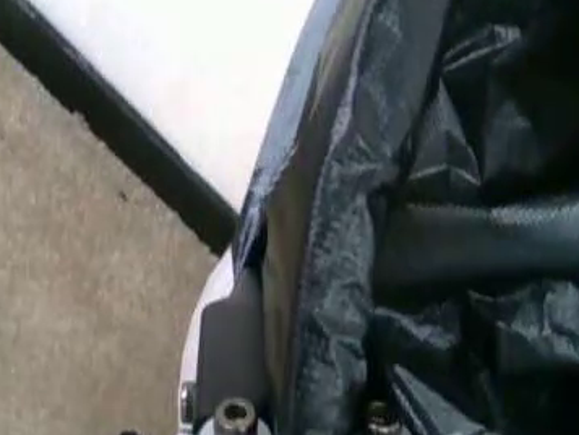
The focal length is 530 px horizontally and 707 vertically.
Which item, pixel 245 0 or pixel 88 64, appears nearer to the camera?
pixel 245 0

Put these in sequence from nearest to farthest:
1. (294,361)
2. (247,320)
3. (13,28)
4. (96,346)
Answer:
(294,361) < (247,320) < (96,346) < (13,28)

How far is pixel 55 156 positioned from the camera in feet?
1.663

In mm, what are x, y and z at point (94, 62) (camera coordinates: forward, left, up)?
(521, 195, 116)

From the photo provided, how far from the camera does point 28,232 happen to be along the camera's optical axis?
0.452 metres

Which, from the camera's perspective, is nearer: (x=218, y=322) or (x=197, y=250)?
(x=218, y=322)

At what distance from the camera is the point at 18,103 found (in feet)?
1.660

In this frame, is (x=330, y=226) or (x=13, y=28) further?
(x=13, y=28)

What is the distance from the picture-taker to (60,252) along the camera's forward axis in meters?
0.465

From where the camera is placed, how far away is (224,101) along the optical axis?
0.505 m

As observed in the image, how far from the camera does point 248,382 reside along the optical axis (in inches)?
4.08

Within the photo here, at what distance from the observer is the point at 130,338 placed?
18.55 inches

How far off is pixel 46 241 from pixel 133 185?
115 millimetres

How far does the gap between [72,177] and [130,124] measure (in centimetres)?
7.2

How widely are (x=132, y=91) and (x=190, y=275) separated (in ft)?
0.498

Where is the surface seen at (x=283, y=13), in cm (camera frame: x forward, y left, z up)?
(45.6, 0.7, 12.6)

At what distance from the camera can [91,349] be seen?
0.443 meters

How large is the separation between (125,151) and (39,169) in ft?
0.300

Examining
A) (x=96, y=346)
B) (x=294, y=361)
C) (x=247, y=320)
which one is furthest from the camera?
(x=96, y=346)

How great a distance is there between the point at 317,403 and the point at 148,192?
49.7cm

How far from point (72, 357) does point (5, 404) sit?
0.063 metres

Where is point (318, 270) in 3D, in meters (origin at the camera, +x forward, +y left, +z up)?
(0.090, -0.005, -0.007)

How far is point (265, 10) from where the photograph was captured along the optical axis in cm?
45.8
